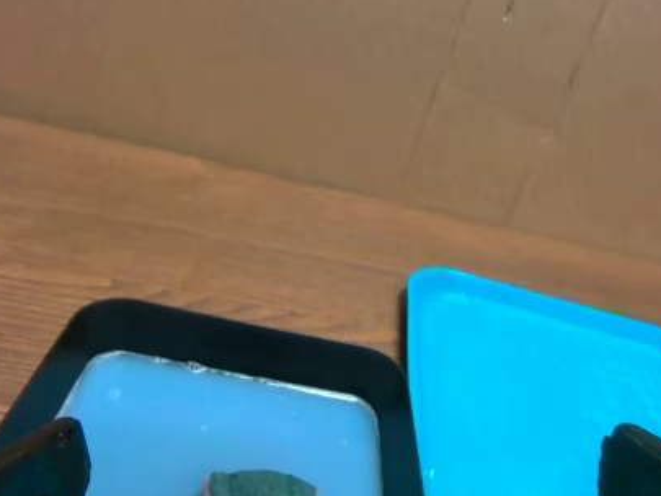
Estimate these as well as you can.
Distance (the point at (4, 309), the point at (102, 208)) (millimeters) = 150
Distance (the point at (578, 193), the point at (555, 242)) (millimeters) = 66
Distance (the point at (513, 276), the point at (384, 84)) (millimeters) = 247
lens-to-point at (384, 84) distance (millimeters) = 576
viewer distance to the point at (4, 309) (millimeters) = 330
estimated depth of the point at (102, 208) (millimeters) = 462
